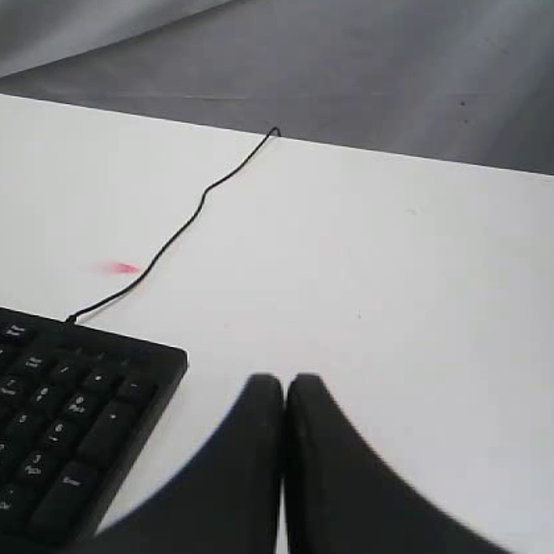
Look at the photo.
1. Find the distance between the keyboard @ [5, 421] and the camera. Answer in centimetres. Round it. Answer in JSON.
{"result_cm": 32}
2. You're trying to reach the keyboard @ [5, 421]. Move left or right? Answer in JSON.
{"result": "left"}
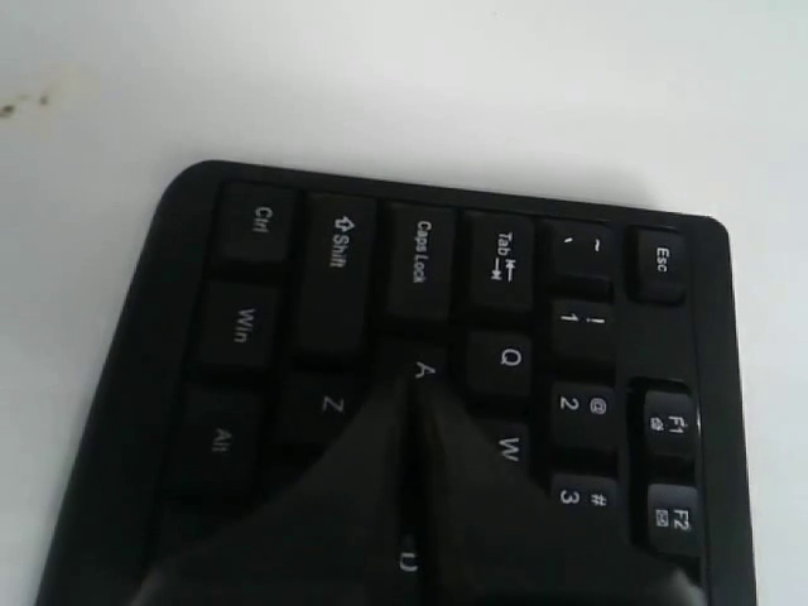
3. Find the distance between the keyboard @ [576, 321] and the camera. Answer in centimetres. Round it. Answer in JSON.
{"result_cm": 14}
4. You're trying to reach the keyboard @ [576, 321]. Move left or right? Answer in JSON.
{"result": "right"}
